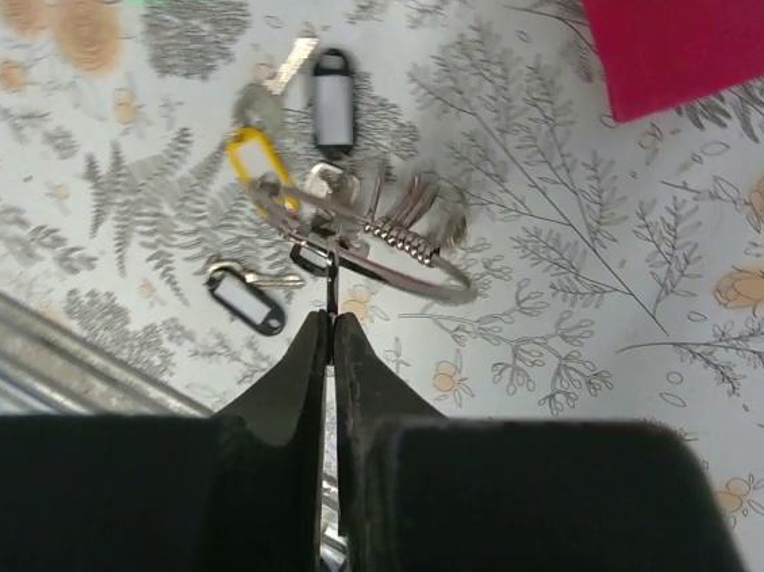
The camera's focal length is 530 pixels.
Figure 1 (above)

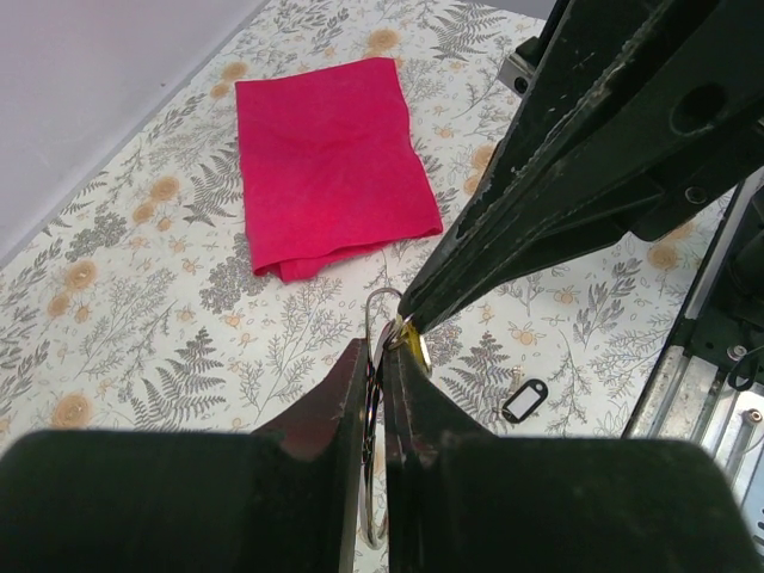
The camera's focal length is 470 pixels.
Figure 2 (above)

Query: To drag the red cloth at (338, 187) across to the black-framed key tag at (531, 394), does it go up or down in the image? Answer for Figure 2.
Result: Down
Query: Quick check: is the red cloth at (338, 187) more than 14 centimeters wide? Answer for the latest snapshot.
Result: Yes
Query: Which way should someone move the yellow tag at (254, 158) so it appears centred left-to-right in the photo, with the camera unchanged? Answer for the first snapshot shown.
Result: Right
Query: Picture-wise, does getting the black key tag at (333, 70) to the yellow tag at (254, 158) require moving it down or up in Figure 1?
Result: Down
